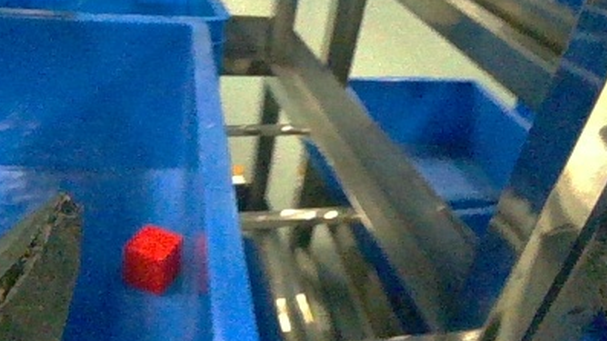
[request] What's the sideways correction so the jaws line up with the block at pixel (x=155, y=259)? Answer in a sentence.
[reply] To line the gripper up with the block at pixel (x=155, y=259), it needs to move 11.3 cm to the left.
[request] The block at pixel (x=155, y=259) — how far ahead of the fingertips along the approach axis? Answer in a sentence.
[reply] The remaining forward travel before the fingers are even with the block at pixel (x=155, y=259) is 26.4 cm.
